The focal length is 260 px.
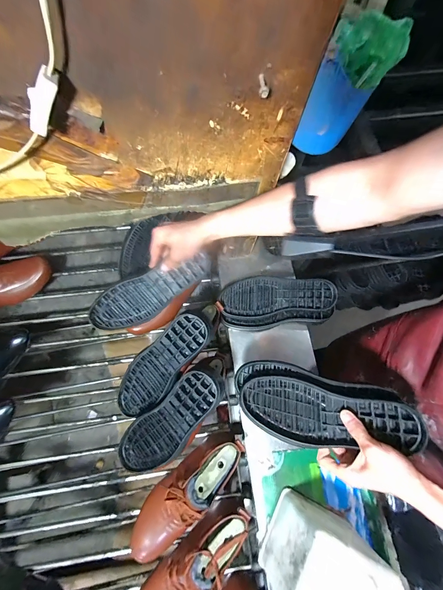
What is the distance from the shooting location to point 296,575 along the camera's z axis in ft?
1.365

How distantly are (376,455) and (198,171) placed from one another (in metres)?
0.508

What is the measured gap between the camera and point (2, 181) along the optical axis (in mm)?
374

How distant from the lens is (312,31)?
0.248 m

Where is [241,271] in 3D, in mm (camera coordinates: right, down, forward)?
(58, -66, 740)

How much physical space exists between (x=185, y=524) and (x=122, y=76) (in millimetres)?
732

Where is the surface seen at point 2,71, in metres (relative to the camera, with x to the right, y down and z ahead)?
(-0.213, -0.217, 0.252)

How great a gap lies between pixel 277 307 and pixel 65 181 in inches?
20.34

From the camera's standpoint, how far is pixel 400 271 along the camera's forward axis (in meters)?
0.971

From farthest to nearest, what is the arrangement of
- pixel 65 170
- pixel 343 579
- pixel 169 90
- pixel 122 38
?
pixel 343 579 → pixel 65 170 → pixel 169 90 → pixel 122 38

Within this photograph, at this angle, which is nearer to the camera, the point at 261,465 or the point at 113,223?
the point at 113,223

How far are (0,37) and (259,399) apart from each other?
1.853ft

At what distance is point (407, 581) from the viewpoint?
2.564 feet

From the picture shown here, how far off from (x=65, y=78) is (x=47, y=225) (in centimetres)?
28.9

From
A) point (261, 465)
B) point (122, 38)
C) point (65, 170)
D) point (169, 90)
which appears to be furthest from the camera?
point (261, 465)

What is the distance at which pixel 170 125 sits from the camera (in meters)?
0.323

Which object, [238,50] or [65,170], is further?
[65,170]

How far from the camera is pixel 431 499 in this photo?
34.5 centimetres

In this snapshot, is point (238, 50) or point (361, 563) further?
point (361, 563)

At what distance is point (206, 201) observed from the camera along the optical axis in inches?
18.45

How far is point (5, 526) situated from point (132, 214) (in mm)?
985

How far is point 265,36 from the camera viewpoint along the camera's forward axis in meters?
0.248

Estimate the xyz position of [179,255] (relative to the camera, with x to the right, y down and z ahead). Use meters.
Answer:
(-0.078, -0.073, 0.478)
